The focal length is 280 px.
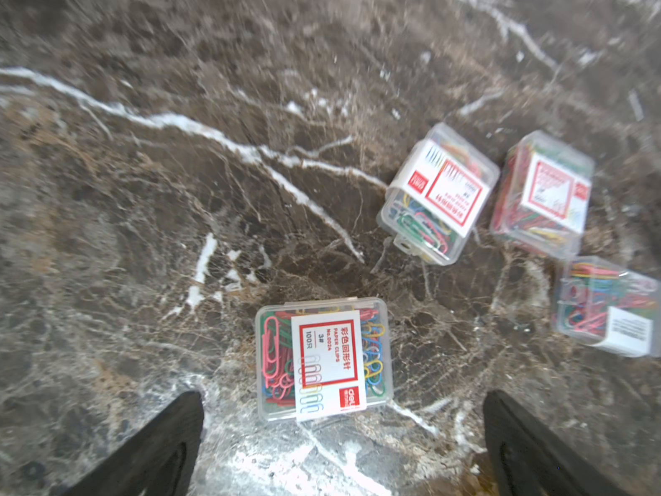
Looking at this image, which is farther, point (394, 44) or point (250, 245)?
point (394, 44)

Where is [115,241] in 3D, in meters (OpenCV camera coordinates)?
(-0.115, -0.003, 0.155)

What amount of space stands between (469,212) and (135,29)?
22.1cm

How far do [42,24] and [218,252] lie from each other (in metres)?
0.152

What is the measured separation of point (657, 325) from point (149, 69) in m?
0.359

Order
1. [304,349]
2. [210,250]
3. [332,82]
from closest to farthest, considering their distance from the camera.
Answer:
[304,349], [210,250], [332,82]

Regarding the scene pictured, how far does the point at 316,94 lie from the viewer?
0.603ft

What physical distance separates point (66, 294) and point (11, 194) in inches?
2.19

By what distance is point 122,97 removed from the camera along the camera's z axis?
164mm

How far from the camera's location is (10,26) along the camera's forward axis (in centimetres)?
15.9

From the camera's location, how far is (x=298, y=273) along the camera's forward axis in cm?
16.9

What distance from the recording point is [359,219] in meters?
0.179

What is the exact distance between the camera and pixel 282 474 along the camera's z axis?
0.155 meters

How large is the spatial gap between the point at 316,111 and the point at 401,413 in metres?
0.185

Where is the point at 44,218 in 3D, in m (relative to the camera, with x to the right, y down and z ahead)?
(-0.147, -0.014, 0.151)

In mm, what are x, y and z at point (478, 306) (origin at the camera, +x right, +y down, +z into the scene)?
(101, 37, 186)

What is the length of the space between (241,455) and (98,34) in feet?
0.771

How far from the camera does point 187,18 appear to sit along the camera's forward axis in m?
0.175

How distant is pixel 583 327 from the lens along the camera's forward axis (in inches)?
6.89

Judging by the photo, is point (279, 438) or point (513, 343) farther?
point (513, 343)

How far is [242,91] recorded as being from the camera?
17.6 cm

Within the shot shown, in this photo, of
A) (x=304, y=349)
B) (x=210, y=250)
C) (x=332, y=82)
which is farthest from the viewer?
(x=332, y=82)

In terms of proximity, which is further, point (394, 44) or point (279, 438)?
point (394, 44)
